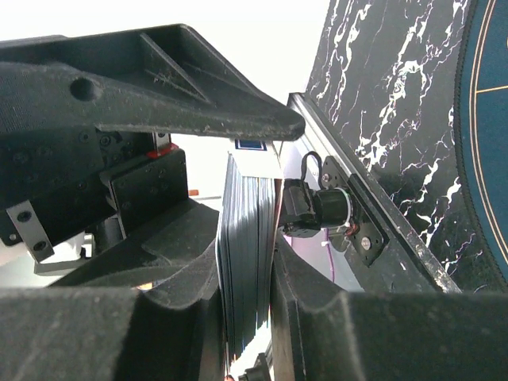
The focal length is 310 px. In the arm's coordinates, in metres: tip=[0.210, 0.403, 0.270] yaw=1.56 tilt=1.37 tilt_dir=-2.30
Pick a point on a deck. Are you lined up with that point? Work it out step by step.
Deck: at (248, 206)
Spot straight below the gripper: right of the picture
Gap right in the picture ≈ 0.050 m, after correcting for the viewing angle (in raw pixels, the point is left of the landing spot)
Gap up in the picture ≈ 0.025 m
Picture right, in the arm's axes = (cos(yaw), sin(yaw)) = (cos(1.56), sin(1.56)) = (0.011, 1.000)
Picture up, in the arm's axes = (-sin(yaw), cos(yaw)) = (-1.000, 0.011)
Move = gap right · picture right + gap up · picture up = 0.050 · (0.011, 1.000) + 0.025 · (-1.000, 0.011) = (-0.024, 0.050) m
Goal = tip + move = (0.210, 0.403) + (-0.024, 0.050) = (0.186, 0.453) m
Length of the move = √((-0.024)² + 0.050²) = 0.055 m
Lined up (within 0.02 m)? 0.055 ≥ 0.02, so no
